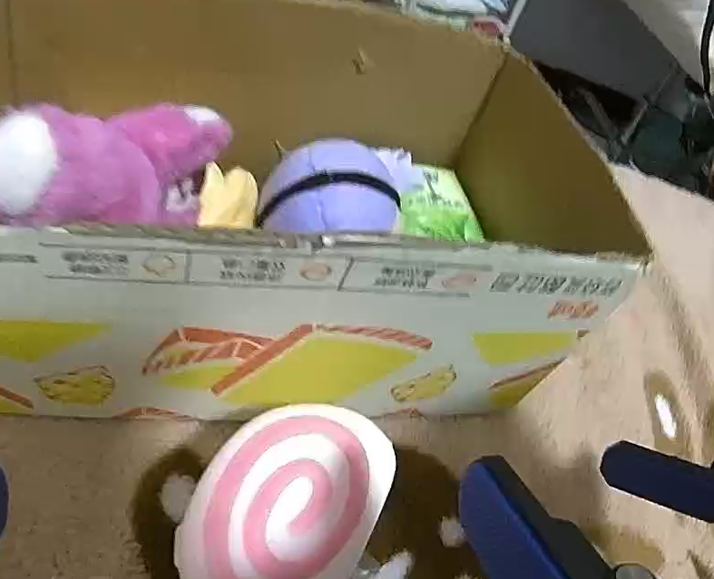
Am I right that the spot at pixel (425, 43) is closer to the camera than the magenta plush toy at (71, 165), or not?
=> No
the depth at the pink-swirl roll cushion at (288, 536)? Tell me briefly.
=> 5.7 inches.
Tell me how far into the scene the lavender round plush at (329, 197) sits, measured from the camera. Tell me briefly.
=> 9.2 inches, roughly.
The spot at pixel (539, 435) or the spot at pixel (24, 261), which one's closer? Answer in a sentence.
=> The spot at pixel (24, 261) is nearer the lens.
